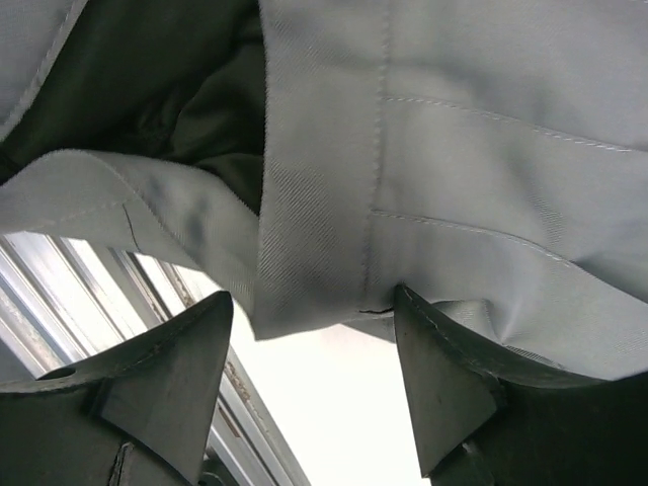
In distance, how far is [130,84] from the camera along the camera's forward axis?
126 millimetres

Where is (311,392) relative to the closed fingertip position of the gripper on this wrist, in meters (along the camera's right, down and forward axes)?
(-0.003, 0.066, 0.084)

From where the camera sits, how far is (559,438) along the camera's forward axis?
5.0cm

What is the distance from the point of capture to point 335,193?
13.6cm

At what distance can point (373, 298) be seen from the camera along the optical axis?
15.0cm

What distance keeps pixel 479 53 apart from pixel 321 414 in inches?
8.10

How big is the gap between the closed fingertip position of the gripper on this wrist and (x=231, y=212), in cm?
4.6

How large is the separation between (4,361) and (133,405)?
24.0 cm

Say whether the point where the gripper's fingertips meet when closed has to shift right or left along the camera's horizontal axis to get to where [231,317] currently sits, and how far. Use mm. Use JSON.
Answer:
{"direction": "left", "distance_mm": 30}

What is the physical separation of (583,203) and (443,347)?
0.307ft

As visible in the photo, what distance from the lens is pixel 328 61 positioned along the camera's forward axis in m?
0.127

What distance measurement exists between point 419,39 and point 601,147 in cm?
7.3

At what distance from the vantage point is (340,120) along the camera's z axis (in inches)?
5.23

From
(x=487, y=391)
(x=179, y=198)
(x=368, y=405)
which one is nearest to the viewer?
(x=487, y=391)

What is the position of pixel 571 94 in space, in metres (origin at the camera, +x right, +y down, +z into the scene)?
(0.078, -0.048, 0.126)

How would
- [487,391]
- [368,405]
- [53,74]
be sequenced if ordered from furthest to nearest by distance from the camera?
[368,405] > [53,74] > [487,391]

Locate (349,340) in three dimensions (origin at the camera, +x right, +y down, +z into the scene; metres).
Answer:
(0.013, 0.050, 0.213)

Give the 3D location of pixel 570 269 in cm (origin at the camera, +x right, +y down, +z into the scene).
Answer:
(9.6, 0.9, 15.6)

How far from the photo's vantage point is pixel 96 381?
0.067 metres

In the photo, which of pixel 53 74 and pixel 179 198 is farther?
pixel 179 198

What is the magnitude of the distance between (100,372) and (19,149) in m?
0.103

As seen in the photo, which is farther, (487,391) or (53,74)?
(53,74)

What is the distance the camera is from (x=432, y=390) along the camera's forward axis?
96mm

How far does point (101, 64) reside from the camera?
11.9cm

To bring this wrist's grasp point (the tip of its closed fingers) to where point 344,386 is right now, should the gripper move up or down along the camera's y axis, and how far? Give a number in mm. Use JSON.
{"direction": "down", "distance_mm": 61}

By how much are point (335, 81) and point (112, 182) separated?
0.087m

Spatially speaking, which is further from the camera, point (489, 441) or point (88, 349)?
point (88, 349)
